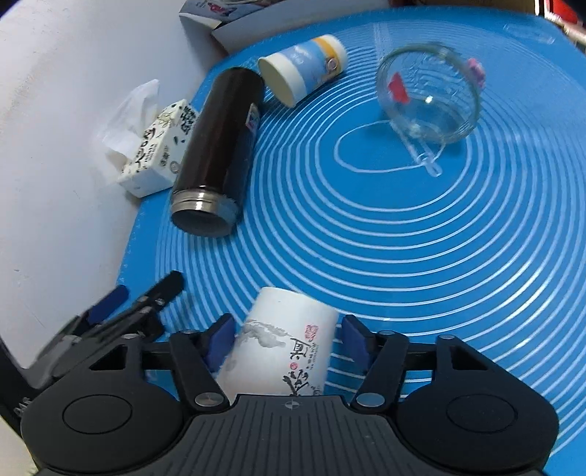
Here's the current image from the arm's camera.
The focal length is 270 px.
**What's the depth of the blue-and-white paper cup near [304, 81] in this frame (millimetres)? Digits only.**
241

**In this picture, how far from the camera is the black flask near [216, 154] (millimetres)? Digits only.**
219

**Depth of the blue mat near [421, 256] from the viewer (millimetres)? Digits only.**
171

